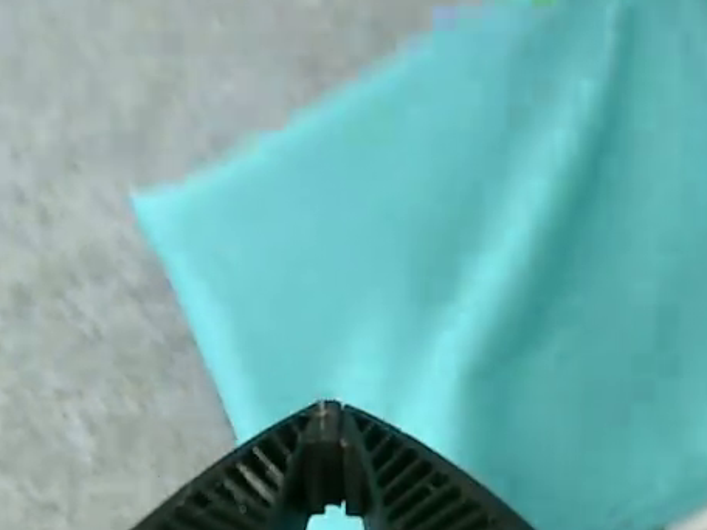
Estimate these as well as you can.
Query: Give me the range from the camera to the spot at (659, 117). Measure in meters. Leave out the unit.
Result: 0.22
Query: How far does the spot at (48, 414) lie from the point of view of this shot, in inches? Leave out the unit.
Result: 8
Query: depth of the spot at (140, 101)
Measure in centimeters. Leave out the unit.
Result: 23
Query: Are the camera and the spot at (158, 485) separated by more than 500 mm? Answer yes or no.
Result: no
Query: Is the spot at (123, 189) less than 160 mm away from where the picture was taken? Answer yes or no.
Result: no
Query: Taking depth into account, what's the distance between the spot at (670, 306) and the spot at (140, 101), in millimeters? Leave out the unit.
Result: 177
